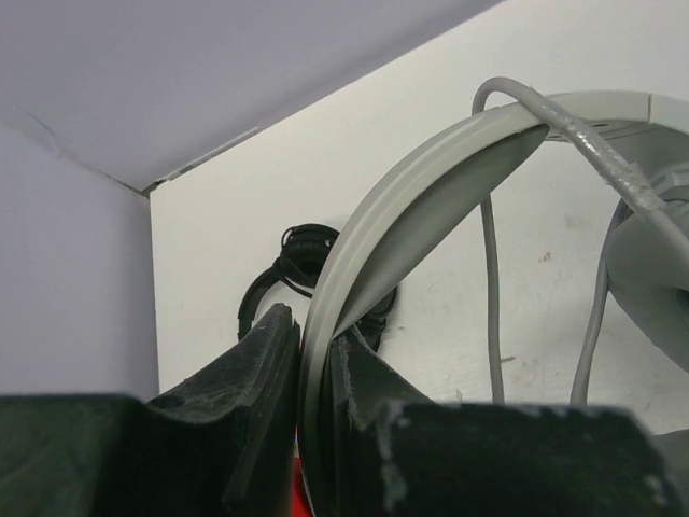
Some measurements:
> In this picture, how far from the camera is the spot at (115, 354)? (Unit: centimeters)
It's roughly 55.2 centimeters from the lens.
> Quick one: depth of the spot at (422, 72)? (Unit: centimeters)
Estimated at 51.3 centimeters.
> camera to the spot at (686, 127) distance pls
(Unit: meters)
0.133 meters, roughly.
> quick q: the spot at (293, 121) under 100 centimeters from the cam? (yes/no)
yes
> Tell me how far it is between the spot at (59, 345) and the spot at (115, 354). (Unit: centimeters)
~7.3 centimeters
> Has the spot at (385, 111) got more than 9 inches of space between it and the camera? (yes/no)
yes
